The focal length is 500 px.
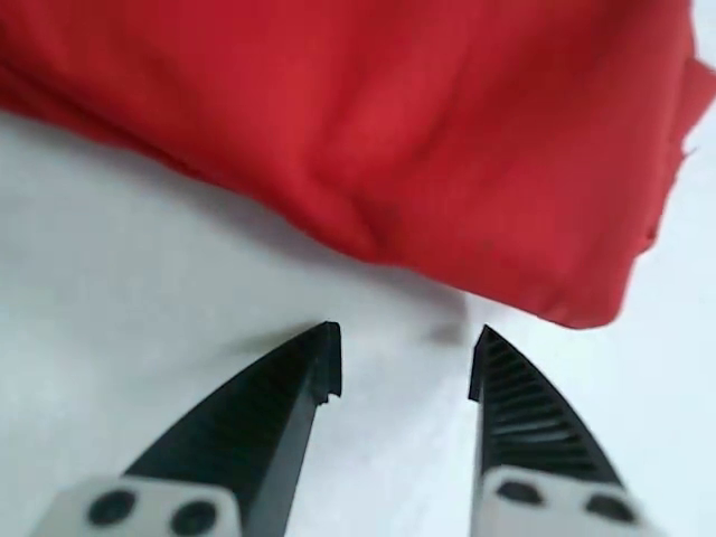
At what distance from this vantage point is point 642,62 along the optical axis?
8.2cm

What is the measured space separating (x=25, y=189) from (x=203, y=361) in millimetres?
53

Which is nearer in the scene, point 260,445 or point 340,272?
point 260,445

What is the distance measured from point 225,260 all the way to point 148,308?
0.81 inches

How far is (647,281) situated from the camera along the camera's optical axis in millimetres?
137

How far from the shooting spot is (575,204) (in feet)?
0.301

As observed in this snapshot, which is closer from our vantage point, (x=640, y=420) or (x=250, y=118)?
(x=250, y=118)

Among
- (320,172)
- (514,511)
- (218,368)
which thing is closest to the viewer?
(514,511)

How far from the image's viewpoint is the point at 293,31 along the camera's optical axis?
3.42 inches

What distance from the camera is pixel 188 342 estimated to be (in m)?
0.119

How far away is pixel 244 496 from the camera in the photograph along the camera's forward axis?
7.8 centimetres

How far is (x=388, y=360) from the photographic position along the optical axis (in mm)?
128

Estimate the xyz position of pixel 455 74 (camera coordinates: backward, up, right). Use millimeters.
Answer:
(-91, 35, 16)

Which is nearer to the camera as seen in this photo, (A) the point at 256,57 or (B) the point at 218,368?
(A) the point at 256,57

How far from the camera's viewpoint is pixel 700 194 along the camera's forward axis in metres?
0.135

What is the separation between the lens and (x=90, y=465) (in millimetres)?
120

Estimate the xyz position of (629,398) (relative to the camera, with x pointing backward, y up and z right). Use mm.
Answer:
(-143, -37, 73)

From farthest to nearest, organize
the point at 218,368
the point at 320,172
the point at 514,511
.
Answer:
the point at 218,368 → the point at 320,172 → the point at 514,511

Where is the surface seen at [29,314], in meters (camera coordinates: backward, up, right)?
(-0.112, -0.010, -0.075)

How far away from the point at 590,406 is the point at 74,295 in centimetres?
13.4

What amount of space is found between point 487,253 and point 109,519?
0.074m

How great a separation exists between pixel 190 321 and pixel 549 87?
0.090 metres

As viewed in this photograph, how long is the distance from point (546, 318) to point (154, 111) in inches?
3.36
